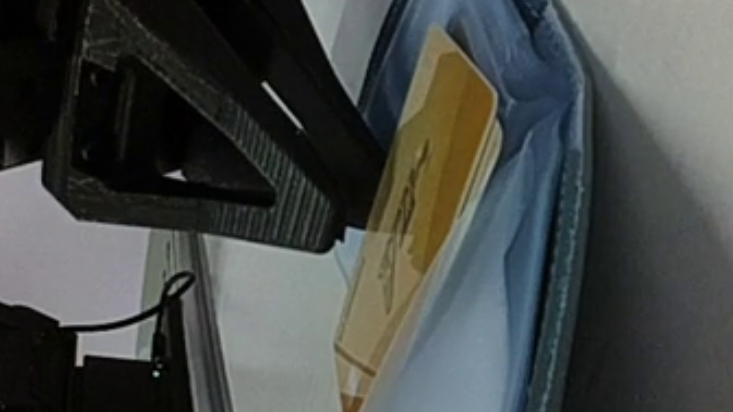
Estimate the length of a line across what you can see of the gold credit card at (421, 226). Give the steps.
True size ≈ 6.8 cm
Opposite edges: (368, 400), (472, 62)
Apparent size = √((472 - 368)² + (400 - 62)²) = 354 px
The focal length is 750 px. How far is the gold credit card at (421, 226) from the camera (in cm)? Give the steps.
Distance = focal length × true size / apparent size = 750 × 6.8 / 354 = 14.4 cm
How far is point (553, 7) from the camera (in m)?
0.131
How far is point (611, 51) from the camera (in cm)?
12.0
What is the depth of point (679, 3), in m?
0.106
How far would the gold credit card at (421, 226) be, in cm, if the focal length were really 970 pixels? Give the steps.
Distance = focal length × true size / apparent size = 970 × 6.8 / 354 = 18.6 cm
